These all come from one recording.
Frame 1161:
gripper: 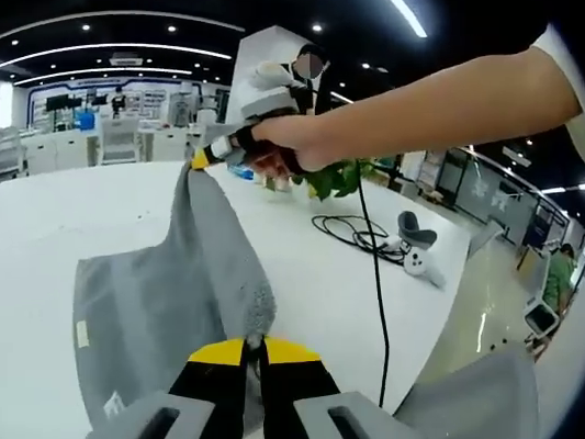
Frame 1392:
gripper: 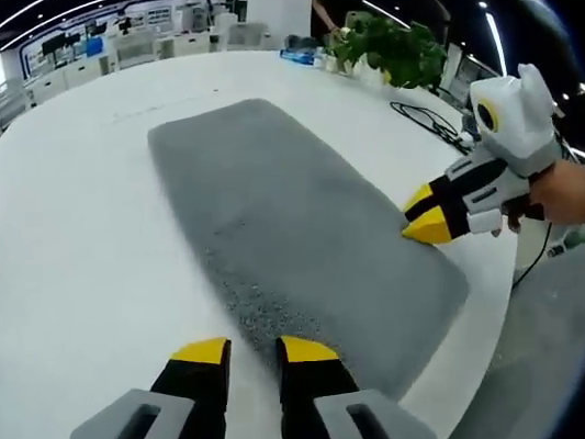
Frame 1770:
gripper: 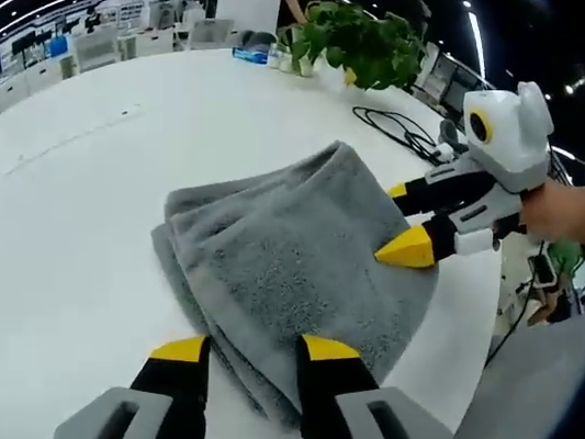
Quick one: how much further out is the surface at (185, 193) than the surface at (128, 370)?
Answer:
6.0 cm.
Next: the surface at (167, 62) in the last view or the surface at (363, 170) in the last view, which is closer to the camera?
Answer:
The surface at (363, 170) in the last view.
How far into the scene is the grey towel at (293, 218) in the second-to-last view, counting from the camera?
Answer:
17.8 cm.
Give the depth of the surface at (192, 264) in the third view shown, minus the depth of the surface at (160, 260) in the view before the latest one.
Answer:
-2.7 cm.
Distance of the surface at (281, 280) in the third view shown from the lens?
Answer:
13.0 cm.
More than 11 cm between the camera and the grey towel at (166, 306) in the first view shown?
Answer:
Yes.
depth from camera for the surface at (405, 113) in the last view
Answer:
72.4 cm.
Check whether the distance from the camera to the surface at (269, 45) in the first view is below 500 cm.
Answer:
Yes.
